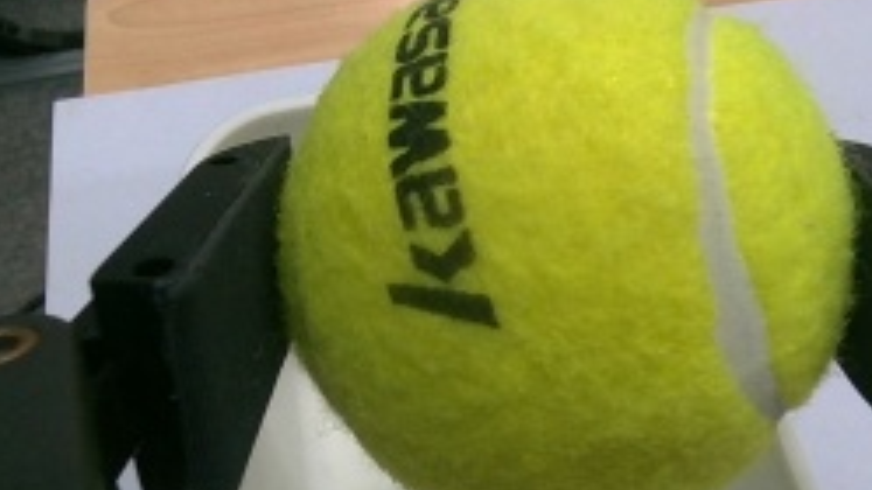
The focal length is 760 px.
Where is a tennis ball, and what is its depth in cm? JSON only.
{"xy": [569, 218], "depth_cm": 7.2}
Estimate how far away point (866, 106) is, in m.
0.289
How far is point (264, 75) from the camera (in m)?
0.287
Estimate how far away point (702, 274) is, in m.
0.073
